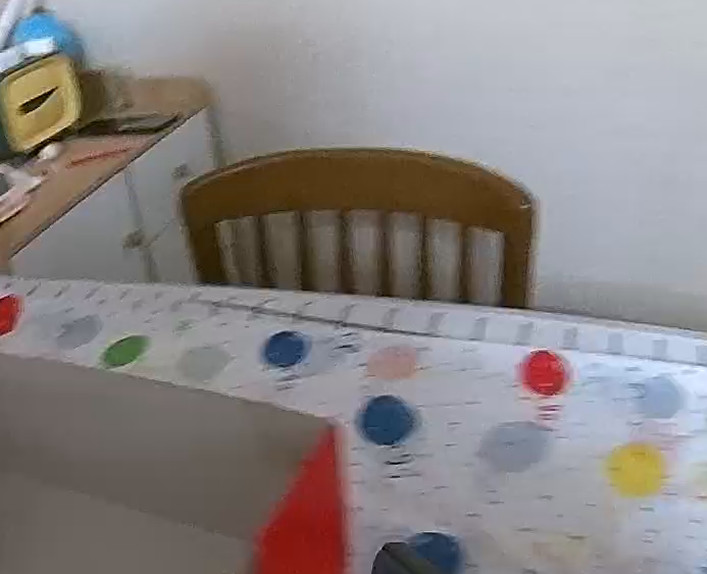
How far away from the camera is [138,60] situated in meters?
1.271

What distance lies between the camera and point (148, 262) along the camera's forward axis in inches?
42.91

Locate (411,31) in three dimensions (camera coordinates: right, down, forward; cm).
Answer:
(10.3, -39.5, 114.1)

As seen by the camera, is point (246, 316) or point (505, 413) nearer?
point (505, 413)

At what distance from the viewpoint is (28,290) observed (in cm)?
73.2

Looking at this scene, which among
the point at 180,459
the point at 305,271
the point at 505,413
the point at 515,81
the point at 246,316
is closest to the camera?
the point at 180,459

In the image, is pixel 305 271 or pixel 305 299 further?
pixel 305 271

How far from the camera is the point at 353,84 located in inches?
47.48

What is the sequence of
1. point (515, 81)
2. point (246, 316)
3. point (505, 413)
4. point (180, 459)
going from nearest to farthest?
point (180, 459)
point (505, 413)
point (246, 316)
point (515, 81)

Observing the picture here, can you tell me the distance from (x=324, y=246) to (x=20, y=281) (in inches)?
15.68

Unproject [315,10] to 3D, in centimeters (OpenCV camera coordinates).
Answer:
(-4.4, -43.9, 116.1)

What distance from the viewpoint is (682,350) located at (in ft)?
1.877

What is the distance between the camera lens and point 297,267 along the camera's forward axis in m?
1.013

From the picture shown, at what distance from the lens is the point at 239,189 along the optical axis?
934mm

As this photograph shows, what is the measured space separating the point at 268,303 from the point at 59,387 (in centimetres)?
26.1

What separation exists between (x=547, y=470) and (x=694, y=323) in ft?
2.991

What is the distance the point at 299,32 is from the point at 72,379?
89.8 cm

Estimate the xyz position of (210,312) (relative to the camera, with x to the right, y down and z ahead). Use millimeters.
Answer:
(-124, 22, 658)

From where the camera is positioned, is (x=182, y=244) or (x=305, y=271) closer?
(x=305, y=271)

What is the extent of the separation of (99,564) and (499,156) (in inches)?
37.77

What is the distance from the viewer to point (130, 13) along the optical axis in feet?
4.029

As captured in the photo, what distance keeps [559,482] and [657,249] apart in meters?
0.856

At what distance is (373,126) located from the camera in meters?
1.234
